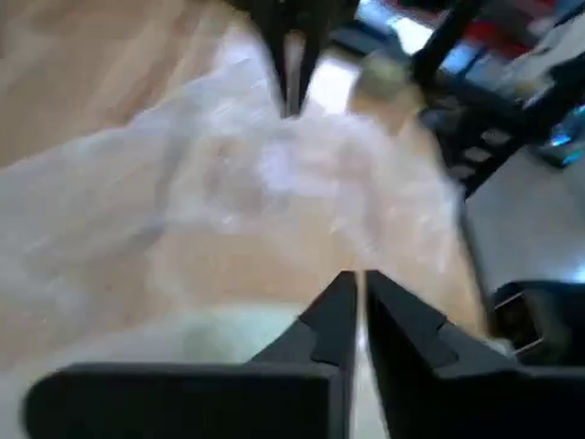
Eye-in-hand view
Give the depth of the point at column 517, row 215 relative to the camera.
It's about 187.6 cm away.
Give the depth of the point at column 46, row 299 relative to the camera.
It's about 22.7 cm away.
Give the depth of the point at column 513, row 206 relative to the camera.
It's about 192.9 cm away.
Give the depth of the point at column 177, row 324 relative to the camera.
It's about 24.3 cm away.
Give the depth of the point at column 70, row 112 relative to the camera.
It's about 32.2 cm away.
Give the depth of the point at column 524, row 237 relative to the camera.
It's about 177.9 cm away.
